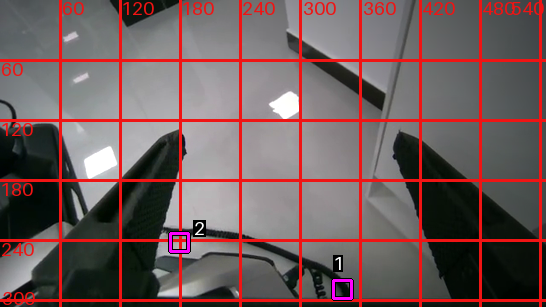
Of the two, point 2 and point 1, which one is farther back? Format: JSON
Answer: {"answer": "point 2"}
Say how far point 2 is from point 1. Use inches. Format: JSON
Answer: {"answer_in": 14.0}
